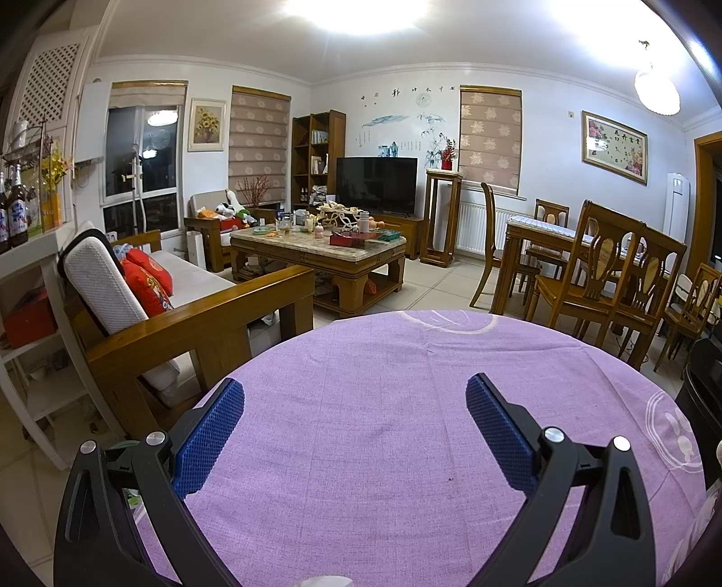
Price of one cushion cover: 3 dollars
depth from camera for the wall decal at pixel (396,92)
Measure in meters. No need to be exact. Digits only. 3.1
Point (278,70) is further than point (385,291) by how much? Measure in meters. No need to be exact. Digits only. 0.8
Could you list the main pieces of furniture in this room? There is a sofa, an armchair, a coffee table, a bookcase, a tall wooden stand, a dining table with chairs, a cloth-covered table and a white shelf unit.
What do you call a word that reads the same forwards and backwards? A palindrome
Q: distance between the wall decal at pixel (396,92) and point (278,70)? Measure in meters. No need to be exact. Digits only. 1.8
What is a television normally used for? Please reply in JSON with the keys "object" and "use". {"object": "television", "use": "watching shows, films and other video"}
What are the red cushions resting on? The wooden-framed sofa
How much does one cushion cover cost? One cushion cover costs 3 dollars.
